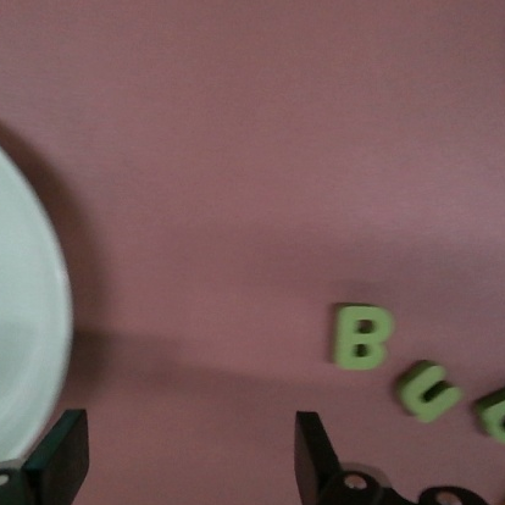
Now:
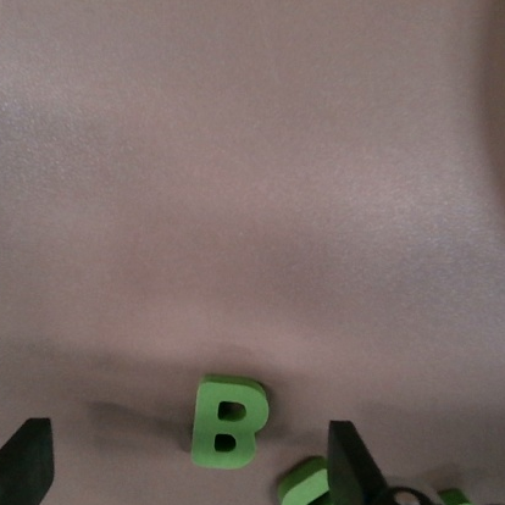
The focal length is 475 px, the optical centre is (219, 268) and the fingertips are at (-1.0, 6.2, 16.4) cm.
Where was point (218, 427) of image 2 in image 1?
[356, 339]
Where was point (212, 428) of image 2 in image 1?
[352, 341]
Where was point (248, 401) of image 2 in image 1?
[378, 318]
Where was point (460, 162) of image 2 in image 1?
out of view
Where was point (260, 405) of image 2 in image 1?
[388, 320]
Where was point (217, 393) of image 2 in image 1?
[355, 314]
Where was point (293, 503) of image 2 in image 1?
[413, 391]
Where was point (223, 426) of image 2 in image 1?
[360, 338]
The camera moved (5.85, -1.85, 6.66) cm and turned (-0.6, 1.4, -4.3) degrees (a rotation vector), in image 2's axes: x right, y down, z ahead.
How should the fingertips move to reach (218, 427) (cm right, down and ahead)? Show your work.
Same point in image 1: (356, 339)
Lens distortion: small
Without the rotation = (356, 339) rotated by (0.6, -1.4, 4.3) degrees = (338, 343)
Disparity in x = 338 - 218 = 120 px
Pixels from centre = 338 - 219 = 119 px
Depth = (focal length * move right - pixels from centre * move ahead) / disparity = (475 * 5.85 - 119 * 6.66) / 120 = (2778.75 - 792.54) / 120 = 1986.21 / 120 = 16.6 cm
Right of the camera = (x - centre x) * depth / focal length = (218 - 219) * 16.6 / 475 = 0.0 cm
Down from the camera = (y - centre y) * depth / focal length = (427 - 268) * 16.6 / 475 = 5.6 cm
Offset = (right, down, depth) - fingertips = (0.0, 5.6, 16.6) - (-1.0, 6.2, 16.4) = (1.0, -0.6, 0.2) cm
If I closed now, would that point be between the fingertips? yes
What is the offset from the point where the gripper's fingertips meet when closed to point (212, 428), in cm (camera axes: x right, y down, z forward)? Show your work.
Same point in image 1: (352, 341)
Lens distortion: small
Without the rotation = (352, 341) rotated by (0.6, -1.4, 4.3) degrees = (334, 345)
Disparity in x = 334 - 212 = 122 px
Pixels from centre = 334 - 219 = 115 px
Depth = (focal length * move right - pixels from centre * move ahead) / disparity = (475 * 5.85 - 115 * 6.66) / 122 = (2778.75 - 765.9) / 122 = 2012.85 / 122 = 16.5 cm
Right of the camera = (x - centre x) * depth / focal length = (212 - 219) * 16.5 / 475 = -0.2 cm
Down from the camera = (y - centre y) * depth / focal length = (428 - 268) * 16.5 / 475 = 5.6 cm
Offset = (right, down, depth) - fingertips = (-0.2, 5.6, 16.5) - (-1.0, 6.2, 16.4) = (0.8, -0.6, 0.1) cm
If I closed now, would that point be between the fingertips? yes
